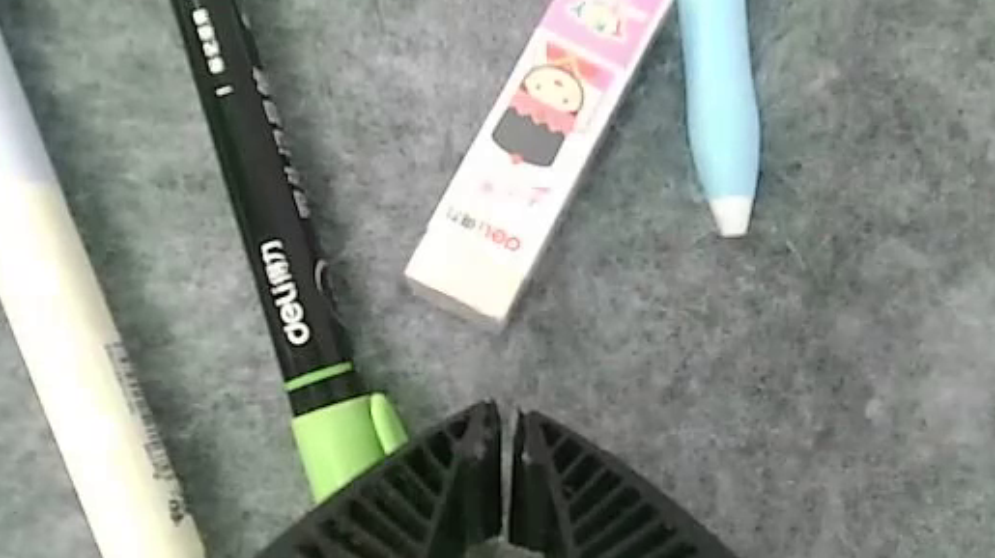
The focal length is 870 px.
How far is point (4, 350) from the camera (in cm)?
12.9
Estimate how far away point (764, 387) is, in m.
0.142
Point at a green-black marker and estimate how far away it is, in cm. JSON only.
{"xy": [346, 425], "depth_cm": 12.4}
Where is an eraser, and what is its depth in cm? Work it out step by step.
Location: (512, 184)
Edges: (493, 108), (590, 159)
Apparent size = √((590 − 493)² + (159 − 108)²) = 110 px
Real size ≈ 1.6 cm
Depth = focal length × real size / apparent size = 870 × 1.6 / 110 = 12.7 cm
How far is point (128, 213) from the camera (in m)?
0.133
